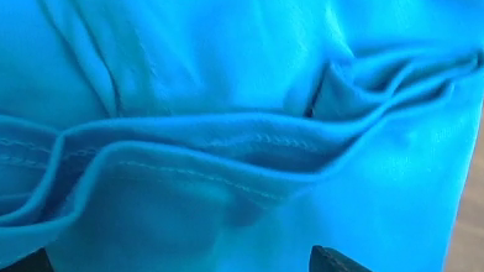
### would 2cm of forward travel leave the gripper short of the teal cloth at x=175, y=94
yes

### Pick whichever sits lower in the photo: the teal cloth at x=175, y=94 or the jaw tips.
the jaw tips

